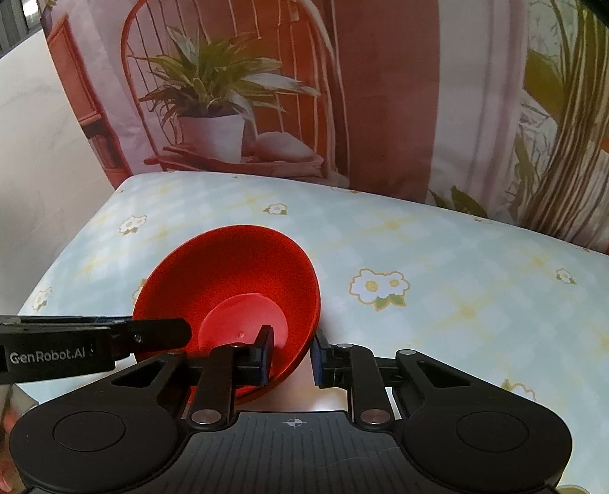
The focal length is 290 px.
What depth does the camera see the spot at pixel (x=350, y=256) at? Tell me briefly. The spot at pixel (x=350, y=256) has a depth from the camera of 24.8 cm.
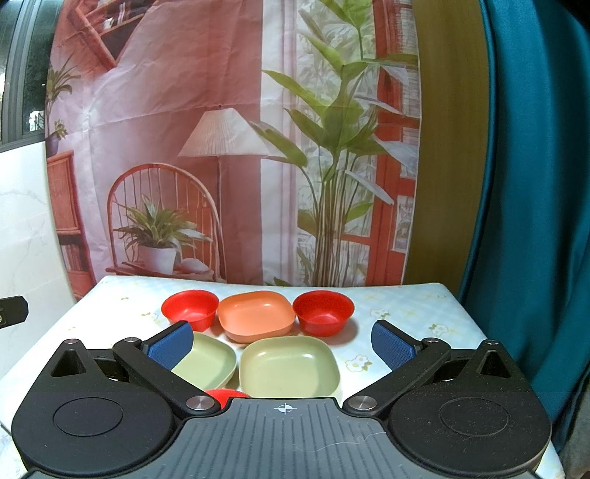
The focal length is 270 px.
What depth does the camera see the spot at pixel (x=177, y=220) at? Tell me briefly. The spot at pixel (x=177, y=220) has a depth from the camera of 75.4 cm.
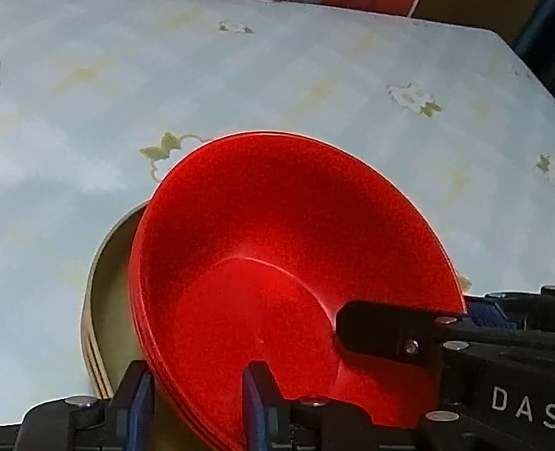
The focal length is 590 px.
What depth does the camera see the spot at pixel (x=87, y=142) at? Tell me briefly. The spot at pixel (x=87, y=142) has a depth from the camera of 29.3 cm.
